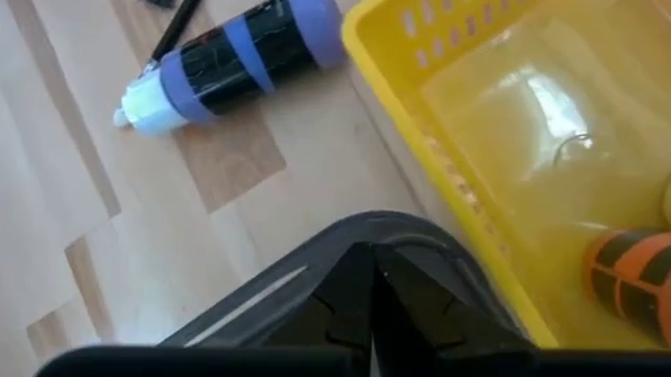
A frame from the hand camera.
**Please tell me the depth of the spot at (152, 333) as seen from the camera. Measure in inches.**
8.2

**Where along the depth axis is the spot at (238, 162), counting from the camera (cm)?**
19.9

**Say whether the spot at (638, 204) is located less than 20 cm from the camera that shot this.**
Yes.

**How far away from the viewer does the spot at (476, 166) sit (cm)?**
16.7

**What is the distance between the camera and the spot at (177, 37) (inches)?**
8.3

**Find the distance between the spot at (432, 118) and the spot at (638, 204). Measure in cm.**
8.0

